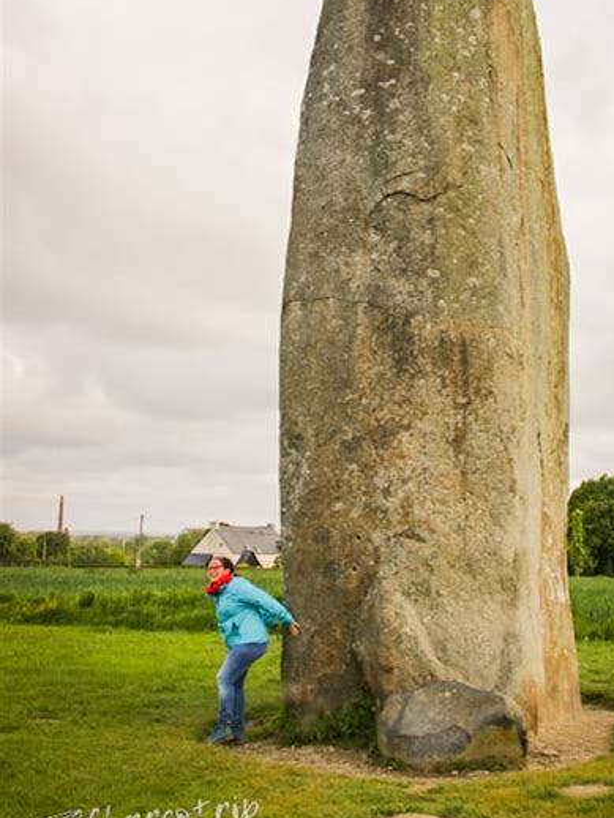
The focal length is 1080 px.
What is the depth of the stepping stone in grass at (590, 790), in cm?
714.3
